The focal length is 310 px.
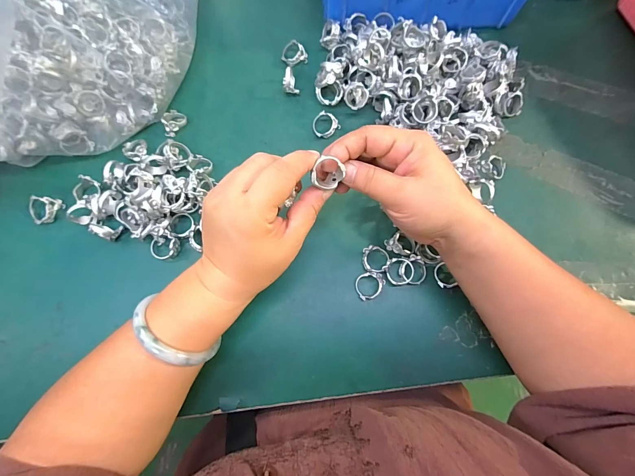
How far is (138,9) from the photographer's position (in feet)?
1.13

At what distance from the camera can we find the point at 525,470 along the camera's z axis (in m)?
0.19

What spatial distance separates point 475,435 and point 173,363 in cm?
21.2

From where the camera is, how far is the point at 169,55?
0.34 m

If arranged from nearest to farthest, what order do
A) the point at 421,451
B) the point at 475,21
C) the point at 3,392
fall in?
the point at 421,451, the point at 3,392, the point at 475,21

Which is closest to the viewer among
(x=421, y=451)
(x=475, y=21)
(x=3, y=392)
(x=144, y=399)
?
(x=421, y=451)

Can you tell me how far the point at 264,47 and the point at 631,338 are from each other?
438 mm

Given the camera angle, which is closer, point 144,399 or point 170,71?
point 144,399

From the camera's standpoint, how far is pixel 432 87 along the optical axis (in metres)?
0.33

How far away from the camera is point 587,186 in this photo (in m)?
0.33

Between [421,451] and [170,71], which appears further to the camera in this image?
[170,71]

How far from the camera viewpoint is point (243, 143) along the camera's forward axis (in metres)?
0.34

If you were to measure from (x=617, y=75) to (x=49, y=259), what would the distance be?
64.4 centimetres

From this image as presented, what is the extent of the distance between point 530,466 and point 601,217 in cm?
26.2

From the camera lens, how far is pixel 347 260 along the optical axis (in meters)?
0.31

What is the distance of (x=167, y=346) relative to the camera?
217mm

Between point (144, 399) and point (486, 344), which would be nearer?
point (144, 399)

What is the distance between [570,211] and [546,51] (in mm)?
226

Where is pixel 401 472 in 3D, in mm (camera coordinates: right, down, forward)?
(48, 135, 180)

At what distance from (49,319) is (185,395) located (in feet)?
0.51

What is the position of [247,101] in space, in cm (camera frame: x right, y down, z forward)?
(-8.0, -15.5, 35.6)

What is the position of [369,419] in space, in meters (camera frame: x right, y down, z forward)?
(0.037, 0.130, 0.224)

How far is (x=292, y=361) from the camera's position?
286mm
